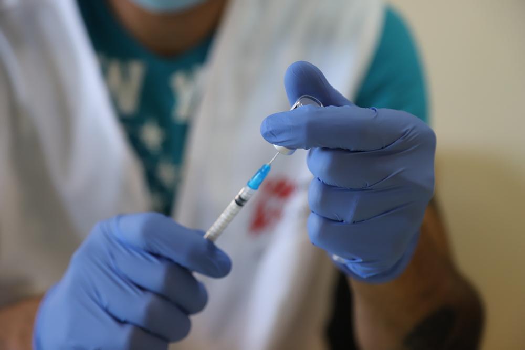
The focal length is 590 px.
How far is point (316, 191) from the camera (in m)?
0.344
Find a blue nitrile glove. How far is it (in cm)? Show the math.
Position in the image: (358, 175)
Edges: (302, 61), (402, 269)
Size in the image = √((402 − 302)² + (269 − 61)²) = 231 px
Real size ≈ 13.5 cm
Depth = focal length × real size ÷ size in the image = 590 × 13.5 ÷ 231 = 34.5 cm
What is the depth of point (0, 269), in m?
0.493
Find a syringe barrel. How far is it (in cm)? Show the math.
Position in the image: (229, 213)
Edges: (208, 239), (250, 188)
Size in the image = √((250 − 208)² + (239 − 188)²) = 66 px
Real size ≈ 4.1 cm
Depth = focal length × real size ÷ size in the image = 590 × 4.1 ÷ 66 = 36.7 cm
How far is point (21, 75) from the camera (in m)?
0.487
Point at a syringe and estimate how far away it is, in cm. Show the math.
Position in the image: (253, 181)
Edges: (210, 240), (314, 98)
Size in the image = √((314 − 210)² + (240 − 98)²) = 176 px
Real size ≈ 10.7 cm
Depth = focal length × real size ÷ size in the image = 590 × 10.7 ÷ 176 = 35.9 cm
